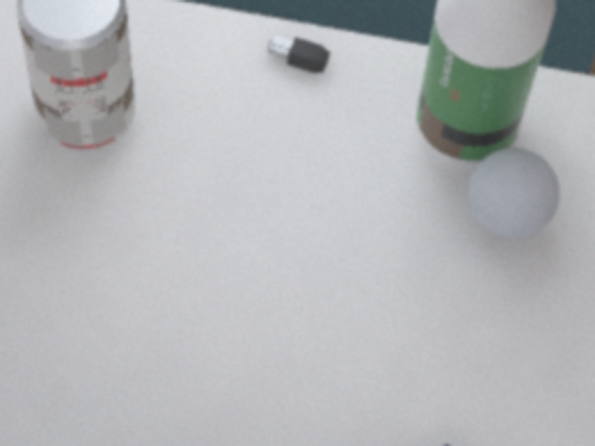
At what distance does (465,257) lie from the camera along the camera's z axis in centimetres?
101.1

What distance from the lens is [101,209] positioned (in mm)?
1017

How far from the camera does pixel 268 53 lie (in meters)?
1.075

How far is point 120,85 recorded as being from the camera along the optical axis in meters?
0.992

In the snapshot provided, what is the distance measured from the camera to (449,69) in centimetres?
95.4

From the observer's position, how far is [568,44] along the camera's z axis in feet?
4.912

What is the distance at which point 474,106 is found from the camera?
972mm

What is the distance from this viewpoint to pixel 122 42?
0.961 metres

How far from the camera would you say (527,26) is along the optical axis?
2.997ft
